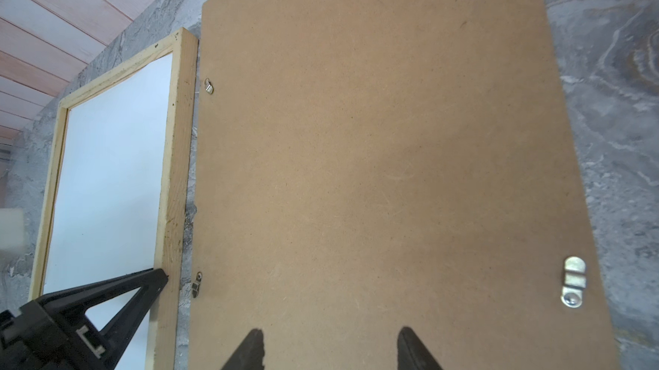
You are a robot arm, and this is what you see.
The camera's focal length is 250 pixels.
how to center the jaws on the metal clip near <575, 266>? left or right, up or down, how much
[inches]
Right by 5.0 inches, then up by 0.1 inches
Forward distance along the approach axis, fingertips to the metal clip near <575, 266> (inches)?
About 1.4 inches
